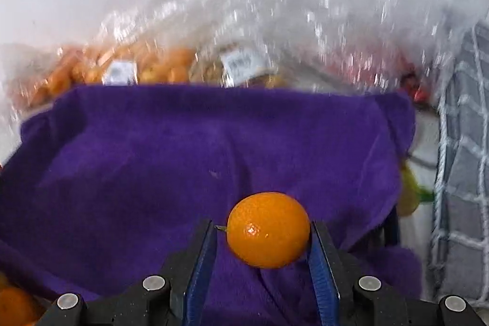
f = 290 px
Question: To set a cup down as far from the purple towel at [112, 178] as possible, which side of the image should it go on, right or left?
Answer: Right.

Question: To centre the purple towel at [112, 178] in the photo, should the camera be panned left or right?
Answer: Left.

